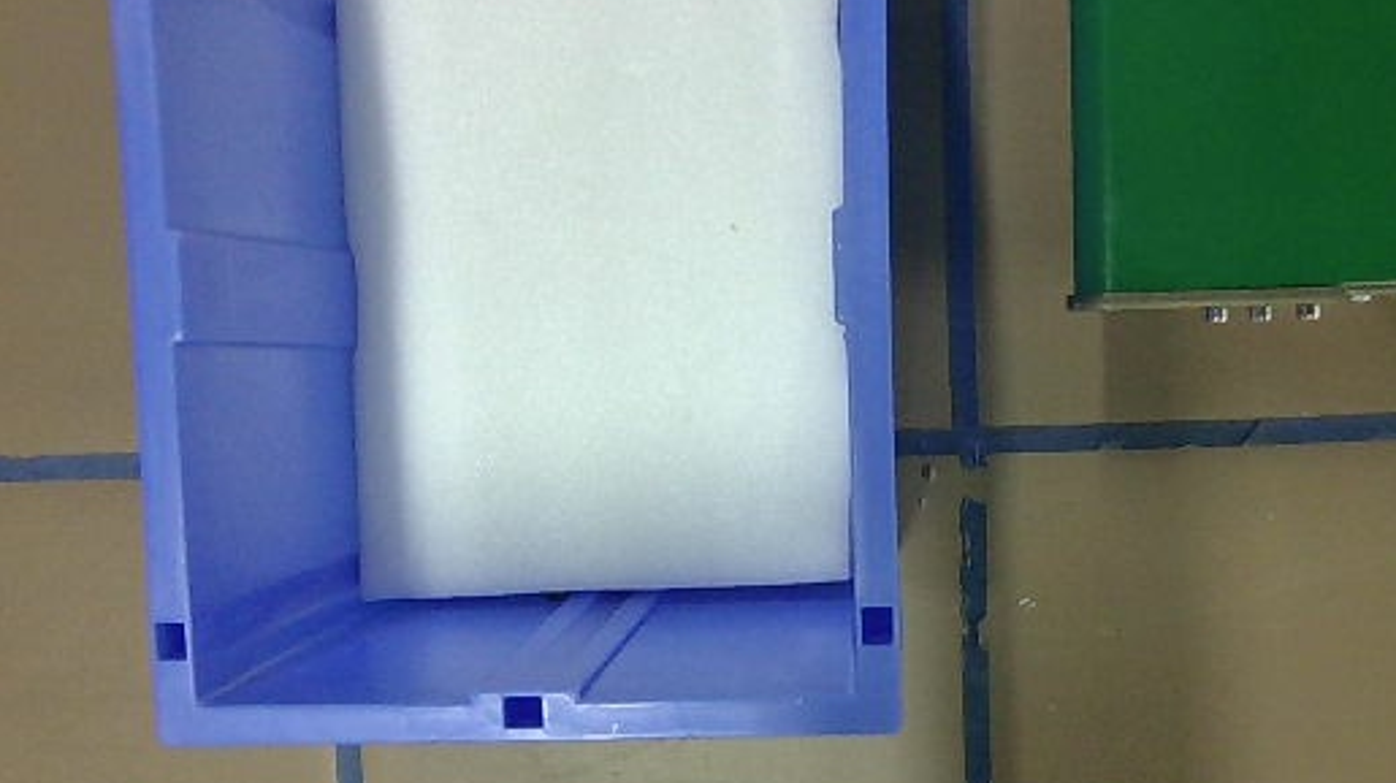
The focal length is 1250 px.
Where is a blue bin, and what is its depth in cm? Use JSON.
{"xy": [269, 651], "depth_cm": 37.5}
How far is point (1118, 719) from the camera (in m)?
0.47
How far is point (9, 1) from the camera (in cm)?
46.4
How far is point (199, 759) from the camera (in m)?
0.48
